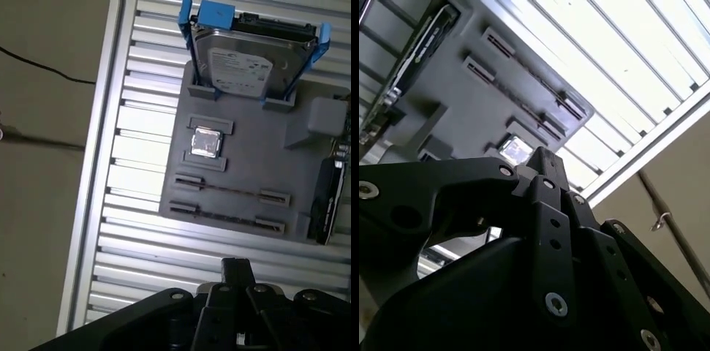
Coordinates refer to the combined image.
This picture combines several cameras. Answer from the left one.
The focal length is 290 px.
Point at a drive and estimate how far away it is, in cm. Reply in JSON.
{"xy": [237, 62], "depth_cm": 27.1}
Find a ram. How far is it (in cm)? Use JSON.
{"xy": [230, 190], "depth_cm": 36.9}
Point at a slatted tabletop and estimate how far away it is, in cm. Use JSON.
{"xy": [135, 146], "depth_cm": 38.1}
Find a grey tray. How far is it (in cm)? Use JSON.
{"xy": [273, 157], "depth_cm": 36.9}
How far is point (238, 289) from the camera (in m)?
0.11
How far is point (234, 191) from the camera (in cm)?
36.9
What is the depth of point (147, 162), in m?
0.38
